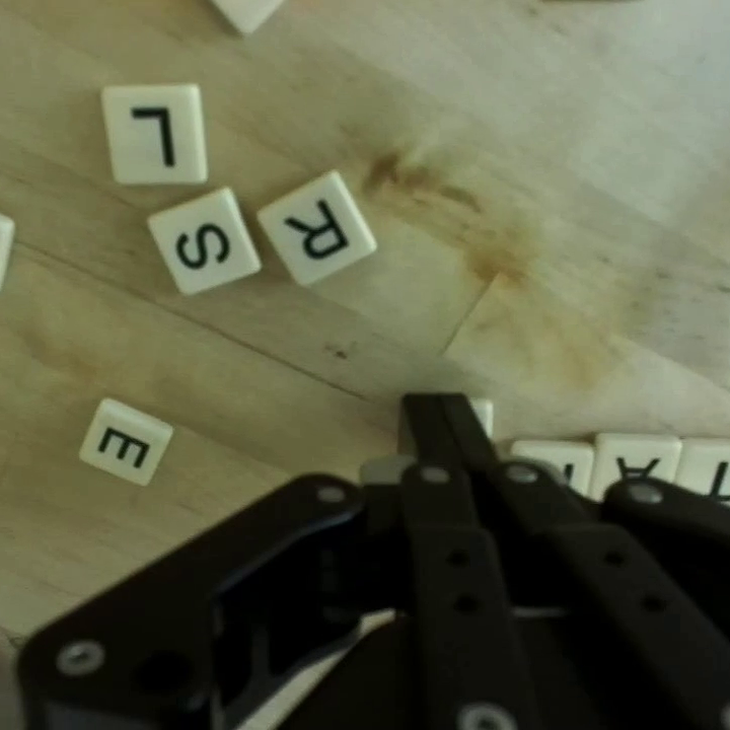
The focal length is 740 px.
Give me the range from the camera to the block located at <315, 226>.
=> 15.1 cm, roughly.
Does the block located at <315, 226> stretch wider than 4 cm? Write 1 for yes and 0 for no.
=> 0
